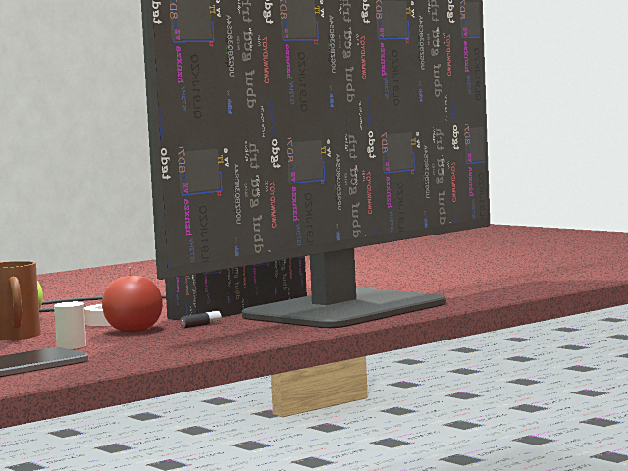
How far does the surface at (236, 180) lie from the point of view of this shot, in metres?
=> 1.67 metres
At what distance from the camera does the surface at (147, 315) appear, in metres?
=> 1.71 metres
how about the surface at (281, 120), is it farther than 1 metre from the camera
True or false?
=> True
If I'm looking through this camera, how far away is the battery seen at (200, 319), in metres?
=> 1.74 metres
